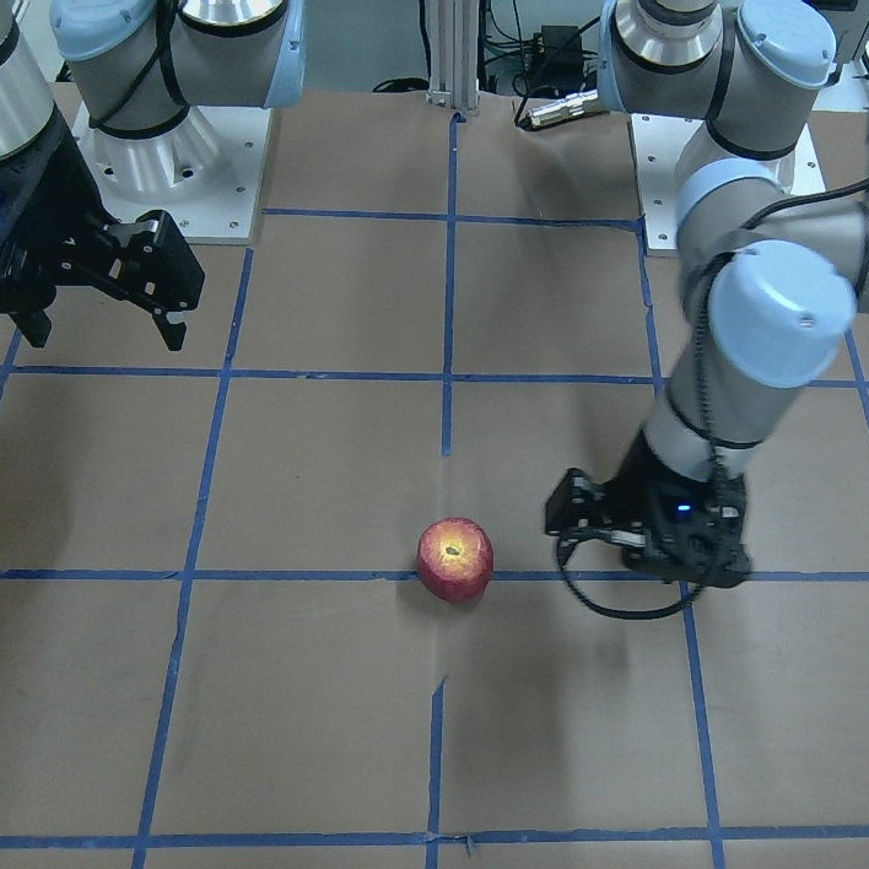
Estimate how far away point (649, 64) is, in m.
0.923
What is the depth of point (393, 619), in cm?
82.8
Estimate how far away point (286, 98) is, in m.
0.956
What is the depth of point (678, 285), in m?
1.048
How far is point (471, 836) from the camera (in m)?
0.734
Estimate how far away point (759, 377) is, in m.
0.485
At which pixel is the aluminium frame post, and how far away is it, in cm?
(451, 26), 109.0 cm
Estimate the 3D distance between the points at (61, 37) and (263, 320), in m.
0.351
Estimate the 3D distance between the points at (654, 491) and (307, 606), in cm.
40.5
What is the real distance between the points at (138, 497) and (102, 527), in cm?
4.4
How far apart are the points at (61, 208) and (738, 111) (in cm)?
76.1
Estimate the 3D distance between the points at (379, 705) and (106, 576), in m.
0.300
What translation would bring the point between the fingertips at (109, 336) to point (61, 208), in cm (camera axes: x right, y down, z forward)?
3.3, -5.2, -12.4
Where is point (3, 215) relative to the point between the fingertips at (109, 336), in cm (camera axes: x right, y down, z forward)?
2.7, -3.7, -16.6
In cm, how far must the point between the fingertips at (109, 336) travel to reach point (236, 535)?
33.2
